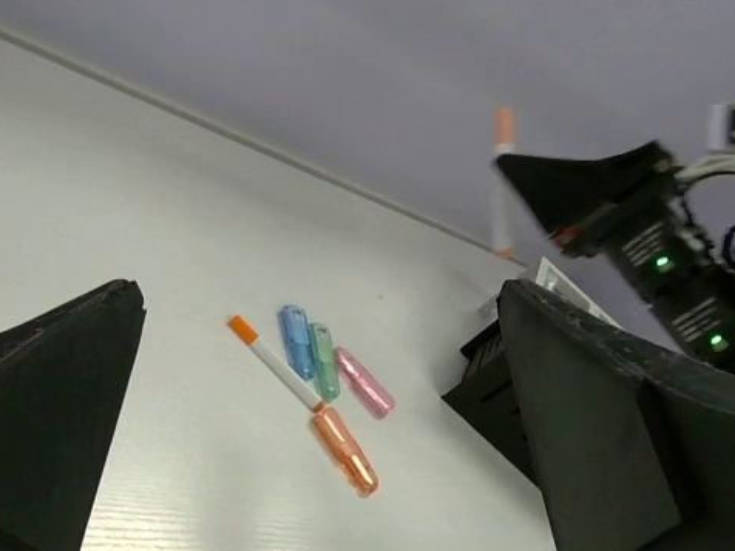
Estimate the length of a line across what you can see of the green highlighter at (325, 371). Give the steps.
Actual size: about 8.1 cm
Endpoints: (319, 325), (329, 400)
Size in pixels = sqrt((329 - 319)^2 + (400 - 325)^2) = 76 px
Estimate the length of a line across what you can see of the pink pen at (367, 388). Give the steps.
Actual size: about 8.0 cm
Endpoints: (335, 354), (388, 411)
Size in pixels = sqrt((388 - 335)^2 + (411 - 354)^2) = 78 px
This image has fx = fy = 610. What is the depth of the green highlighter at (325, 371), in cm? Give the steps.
Depth = focal length * actual size / size in pixels = 610 * 8.1 / 76 = 65.0 cm
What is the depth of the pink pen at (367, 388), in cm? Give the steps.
Depth = focal length * actual size / size in pixels = 610 * 8.0 / 78 = 62.6 cm
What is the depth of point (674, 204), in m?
0.417
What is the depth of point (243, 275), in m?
0.638
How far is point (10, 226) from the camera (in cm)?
51.1
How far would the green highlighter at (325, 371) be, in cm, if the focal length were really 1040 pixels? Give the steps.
Depth = focal length * actual size / size in pixels = 1040 * 8.1 / 76 = 110.8 cm
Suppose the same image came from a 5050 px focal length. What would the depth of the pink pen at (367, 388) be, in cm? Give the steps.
Depth = focal length * actual size / size in pixels = 5050 * 8.0 / 78 = 517.9 cm
